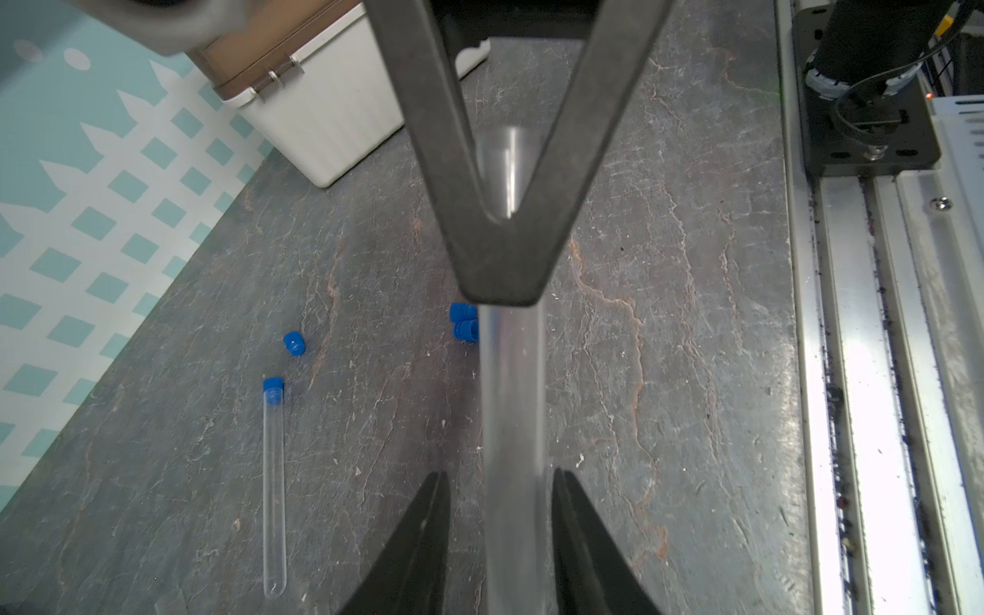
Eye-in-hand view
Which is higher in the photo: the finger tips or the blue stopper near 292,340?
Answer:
the blue stopper near 292,340
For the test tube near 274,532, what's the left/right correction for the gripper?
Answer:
7 in left
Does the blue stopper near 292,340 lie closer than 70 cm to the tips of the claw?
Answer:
yes
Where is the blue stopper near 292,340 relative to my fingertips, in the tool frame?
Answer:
8 in left; 4 in down; 9 in forward
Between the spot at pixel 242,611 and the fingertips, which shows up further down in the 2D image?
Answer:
the spot at pixel 242,611
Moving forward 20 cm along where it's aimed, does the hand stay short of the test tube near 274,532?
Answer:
no
